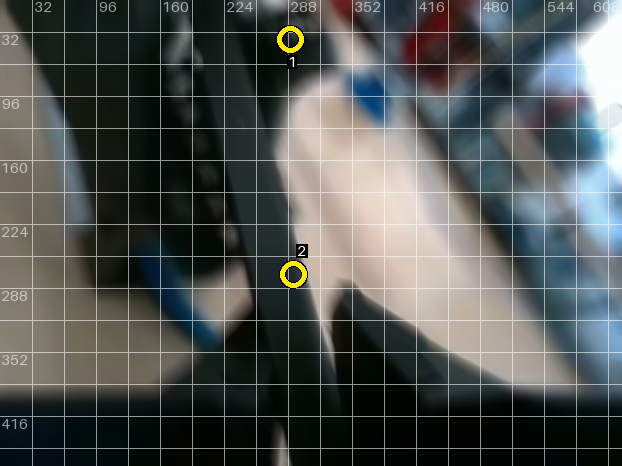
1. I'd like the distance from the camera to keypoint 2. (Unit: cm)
approx. 8.6 cm
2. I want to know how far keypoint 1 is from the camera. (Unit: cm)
approx. 13.8 cm
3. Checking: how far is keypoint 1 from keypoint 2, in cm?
approx. 8.8 cm
